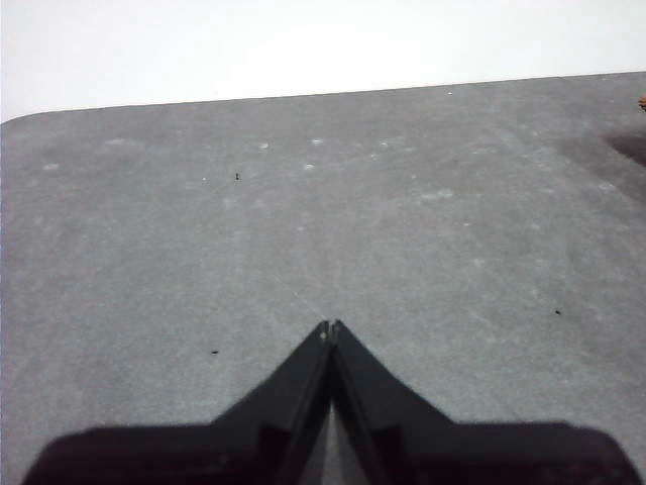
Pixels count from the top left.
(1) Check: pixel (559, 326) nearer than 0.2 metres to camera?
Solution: No.
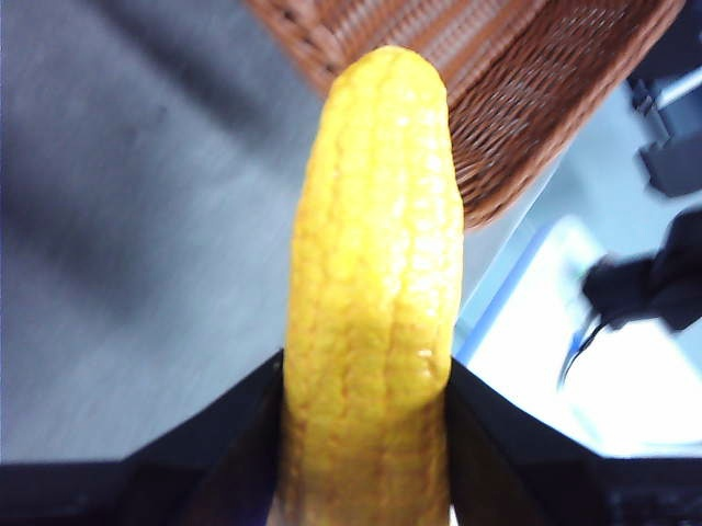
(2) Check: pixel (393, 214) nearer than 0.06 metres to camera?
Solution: No.
